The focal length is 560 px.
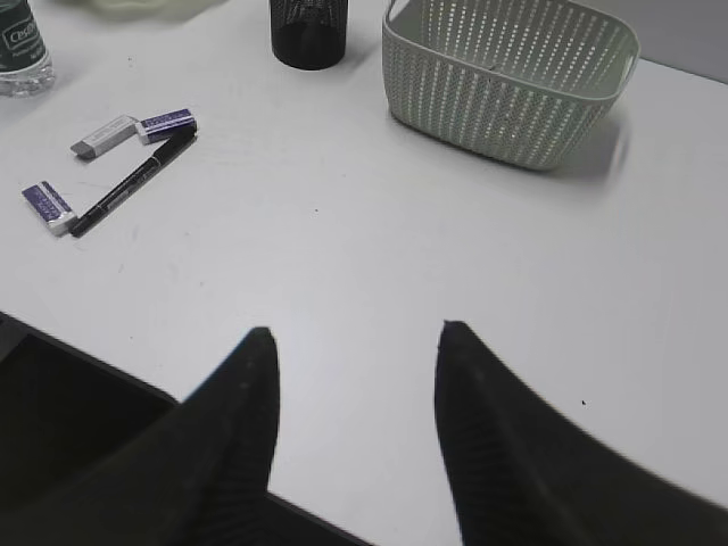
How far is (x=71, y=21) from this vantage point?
1.902 feet

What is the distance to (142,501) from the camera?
61 millimetres

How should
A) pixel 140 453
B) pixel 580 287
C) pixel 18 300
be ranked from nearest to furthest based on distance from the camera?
pixel 140 453 < pixel 18 300 < pixel 580 287

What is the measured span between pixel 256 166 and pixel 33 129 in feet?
0.631

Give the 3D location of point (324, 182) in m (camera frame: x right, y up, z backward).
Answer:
(-0.035, 0.058, -0.465)

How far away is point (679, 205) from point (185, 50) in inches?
19.03

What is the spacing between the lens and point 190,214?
0.432 m

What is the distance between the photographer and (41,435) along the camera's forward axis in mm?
935

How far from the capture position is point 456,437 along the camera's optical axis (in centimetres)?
10.4

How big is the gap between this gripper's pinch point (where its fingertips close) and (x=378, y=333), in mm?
259

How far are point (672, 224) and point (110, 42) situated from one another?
549mm

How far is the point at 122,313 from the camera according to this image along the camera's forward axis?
1.231ft

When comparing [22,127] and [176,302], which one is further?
[22,127]

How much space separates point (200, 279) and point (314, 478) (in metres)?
0.160

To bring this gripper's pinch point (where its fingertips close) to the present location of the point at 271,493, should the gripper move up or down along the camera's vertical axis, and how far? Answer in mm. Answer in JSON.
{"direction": "down", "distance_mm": 109}

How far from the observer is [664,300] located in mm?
413

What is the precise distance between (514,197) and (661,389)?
18.3 centimetres

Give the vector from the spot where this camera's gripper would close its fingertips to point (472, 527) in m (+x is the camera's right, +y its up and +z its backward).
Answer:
(0.019, -0.021, 0.026)

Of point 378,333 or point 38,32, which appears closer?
point 378,333

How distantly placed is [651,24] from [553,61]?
0.150 metres

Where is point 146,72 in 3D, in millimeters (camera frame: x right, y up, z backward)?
(-211, 173, -538)

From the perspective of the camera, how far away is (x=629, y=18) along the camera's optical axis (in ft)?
1.990

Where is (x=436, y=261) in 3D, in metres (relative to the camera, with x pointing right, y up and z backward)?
(0.052, -0.006, -0.421)

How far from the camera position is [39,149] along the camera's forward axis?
0.462 m

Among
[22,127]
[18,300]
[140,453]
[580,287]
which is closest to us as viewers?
[140,453]

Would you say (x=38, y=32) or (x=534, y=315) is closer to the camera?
(x=534, y=315)

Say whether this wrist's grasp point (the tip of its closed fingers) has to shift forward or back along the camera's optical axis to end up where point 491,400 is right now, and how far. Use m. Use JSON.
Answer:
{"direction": "back", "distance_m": 0.034}
